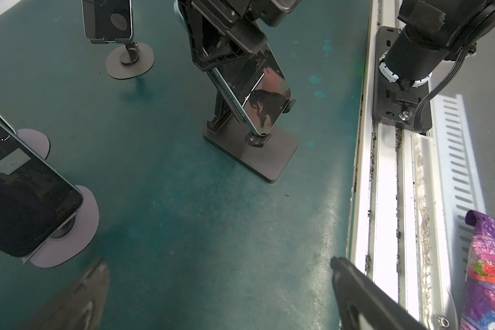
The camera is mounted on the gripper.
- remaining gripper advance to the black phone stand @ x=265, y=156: 193 millimeters
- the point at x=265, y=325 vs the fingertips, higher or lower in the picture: lower
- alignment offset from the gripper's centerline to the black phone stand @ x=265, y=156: 58 millimeters right, then 62 millimeters down
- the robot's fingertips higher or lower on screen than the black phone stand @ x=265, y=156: lower
